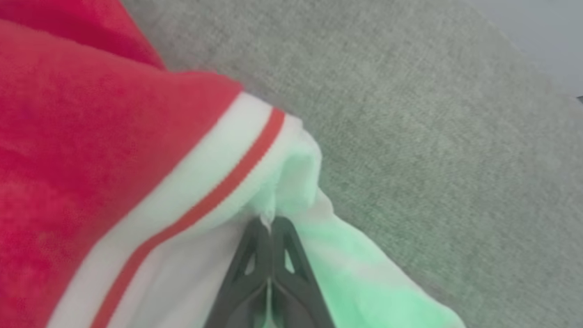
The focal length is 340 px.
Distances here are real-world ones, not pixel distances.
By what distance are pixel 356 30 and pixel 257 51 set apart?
35 millimetres

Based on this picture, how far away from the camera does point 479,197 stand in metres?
0.13

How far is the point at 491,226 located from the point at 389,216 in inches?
1.71

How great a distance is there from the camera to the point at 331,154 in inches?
4.30

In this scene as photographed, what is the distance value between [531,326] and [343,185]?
10.0 centimetres

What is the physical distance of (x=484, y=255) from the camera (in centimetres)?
12.9

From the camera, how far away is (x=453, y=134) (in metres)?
0.12

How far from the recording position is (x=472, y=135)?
127 mm

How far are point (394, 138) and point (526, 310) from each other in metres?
0.09

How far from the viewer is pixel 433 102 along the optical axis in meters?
0.12

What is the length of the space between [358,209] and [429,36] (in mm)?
65

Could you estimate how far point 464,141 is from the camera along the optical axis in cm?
12.6

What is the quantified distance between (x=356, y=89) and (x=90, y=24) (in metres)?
0.08

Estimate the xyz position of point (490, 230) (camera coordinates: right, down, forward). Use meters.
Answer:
(0.072, 0.024, 0.130)

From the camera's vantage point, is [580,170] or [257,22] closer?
[257,22]

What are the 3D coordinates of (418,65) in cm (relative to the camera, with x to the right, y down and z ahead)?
(4.3, -3.4, 12.1)

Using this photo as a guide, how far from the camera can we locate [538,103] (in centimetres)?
13.8

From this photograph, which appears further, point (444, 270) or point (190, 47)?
point (444, 270)

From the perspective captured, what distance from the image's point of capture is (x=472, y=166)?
127 mm

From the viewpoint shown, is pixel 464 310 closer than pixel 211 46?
No

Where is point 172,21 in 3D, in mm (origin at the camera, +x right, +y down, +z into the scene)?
(-34, -40, 95)
